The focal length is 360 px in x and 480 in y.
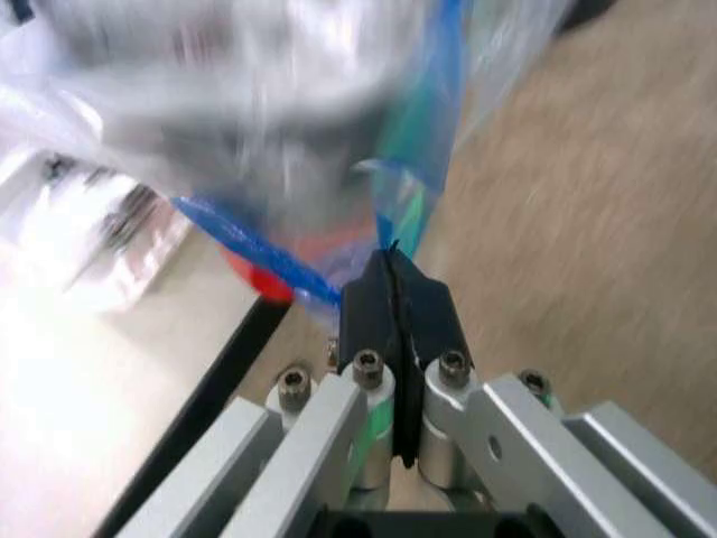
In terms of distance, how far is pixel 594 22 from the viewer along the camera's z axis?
2.175 feet

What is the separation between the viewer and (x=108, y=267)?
0.373 metres

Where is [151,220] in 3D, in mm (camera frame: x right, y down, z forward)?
(-225, -42, 396)

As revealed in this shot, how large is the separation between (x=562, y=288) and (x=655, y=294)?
0.083 m

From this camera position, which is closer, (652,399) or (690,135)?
(652,399)

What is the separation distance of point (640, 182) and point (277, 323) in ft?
1.693

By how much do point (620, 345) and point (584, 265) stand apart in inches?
3.36

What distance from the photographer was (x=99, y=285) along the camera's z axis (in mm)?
369

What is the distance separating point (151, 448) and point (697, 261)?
65.2 cm

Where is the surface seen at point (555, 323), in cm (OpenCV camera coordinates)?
(21.7, 4.3, 39.6)

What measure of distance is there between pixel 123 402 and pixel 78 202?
0.639 ft

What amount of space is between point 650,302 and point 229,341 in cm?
51.7

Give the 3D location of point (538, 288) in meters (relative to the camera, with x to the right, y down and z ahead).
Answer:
(0.214, 0.015, 0.427)

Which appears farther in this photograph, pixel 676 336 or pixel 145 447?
pixel 145 447

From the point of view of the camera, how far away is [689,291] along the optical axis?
35.2 cm

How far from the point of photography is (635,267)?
38.8 centimetres

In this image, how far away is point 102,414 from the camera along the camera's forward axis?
1.413 ft

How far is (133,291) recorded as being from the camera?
38.6cm

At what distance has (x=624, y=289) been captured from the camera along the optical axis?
15.00 inches

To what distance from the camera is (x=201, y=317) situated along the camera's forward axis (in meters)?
0.502
